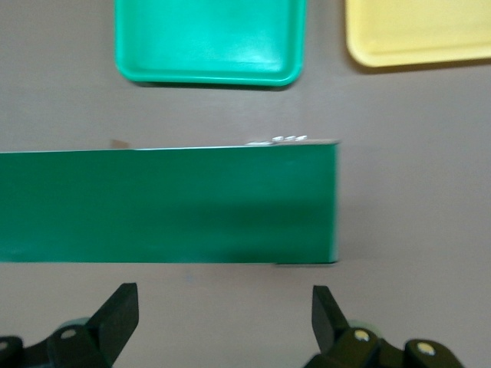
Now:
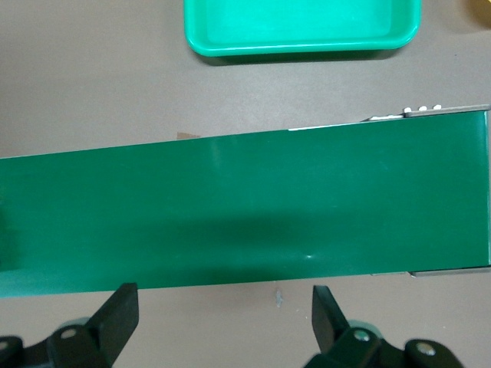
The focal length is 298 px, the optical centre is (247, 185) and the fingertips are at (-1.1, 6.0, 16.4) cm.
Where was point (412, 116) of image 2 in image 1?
[278, 144]
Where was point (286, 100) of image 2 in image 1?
[199, 118]
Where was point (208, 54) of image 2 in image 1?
[135, 79]
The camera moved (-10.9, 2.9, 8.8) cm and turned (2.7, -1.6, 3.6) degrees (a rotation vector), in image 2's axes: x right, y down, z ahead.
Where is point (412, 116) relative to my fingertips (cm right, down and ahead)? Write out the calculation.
In image 1: (278, 144)
Lens distortion: small
Without the rotation = (278, 144) rotated by (-2.7, 1.6, -3.6) degrees = (284, 156)
Disparity in x = 284 - 412 = -128 px
Pixels from centre = 284 - 247 = 37 px
Depth = (focal length · move right - pixels from centre · move ahead) / disparity = (298 · (-10.9) - 37 · 8.8) / (-128) = (-3248.2 - 325.6) / (-128) = -3573.8 / (-128) = 27.9 cm
Right of the camera ≈ 15.6 cm
Down from the camera ≈ -6.6 cm
From the fingertips = (right, down, depth) - fingertips = (15.6, -6.6, 27.9) - (-1.1, 6.0, 16.4) = (16.7, -12.6, 11.5) cm
Between the fingers? no
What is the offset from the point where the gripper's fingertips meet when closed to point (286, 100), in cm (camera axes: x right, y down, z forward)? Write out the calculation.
In image 1: (199, 118)
Lens distortion: small
Without the rotation = (199, 118) rotated by (-2.7, 1.6, -3.6) degrees = (204, 136)
Disparity in x = 204 - 286 = -82 px
Pixels from centre = 204 - 247 = -43 px
Depth = (focal length · move right - pixels from centre · move ahead) / disparity = (298 · (-10.9) - (-43) · 8.8) / (-82) = (-3248.2 - (-378.4)) / (-82) = -2869.8 / (-82) = 35.0 cm
Right of the camera = (x - centre x) · depth / focal length = (286 - 247) · 35.0 / 298 = 4.6 cm
Down from the camera = (y - centre y) · depth / focal length = (100 - 185) · 35.0 / 298 = -10.0 cm
From the fingertips = (right, down, depth) - fingertips = (4.6, -10.0, 35.0) - (-1.1, 6.0, 16.4) = (5.7, -16.0, 18.6) cm
Between the fingers? no
